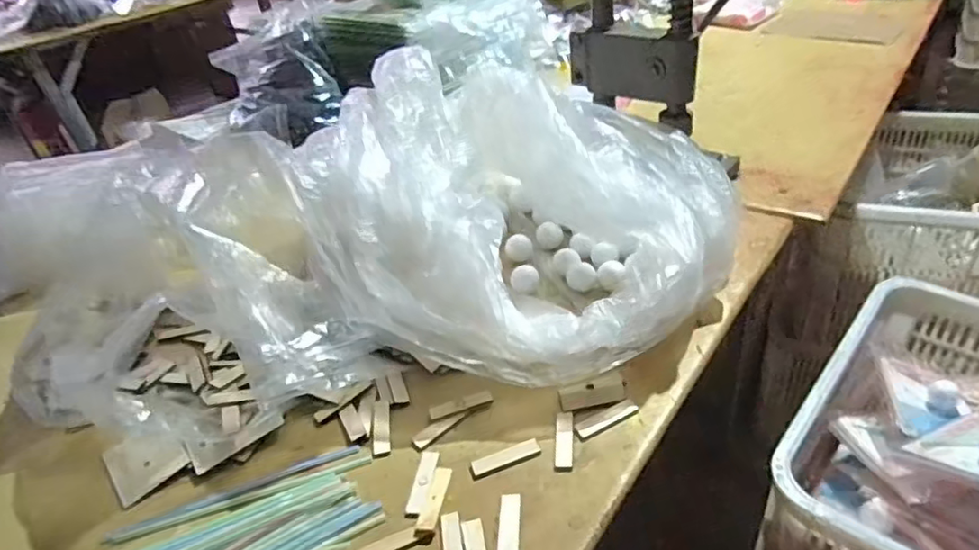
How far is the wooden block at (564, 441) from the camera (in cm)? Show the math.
Opposite edges: (565, 412), (563, 470)
Physical size ≈ 5.2 cm
Size in pixels = sqrt((565 - 563)^2 + (470 - 412)^2) = 58 px
Focal length ≈ 610 px
Depth = focal length * physical size / size in pixels = 610 * 5.2 / 58 = 54.7 cm
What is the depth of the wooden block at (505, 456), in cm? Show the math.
Opposite edges: (471, 471), (539, 444)
Physical size ≈ 6.4 cm
Size in pixels = sqrt((539 - 471)^2 + (471 - 444)^2) = 73 px
Depth = focal length * physical size / size in pixels = 610 * 6.4 / 73 = 53.5 cm
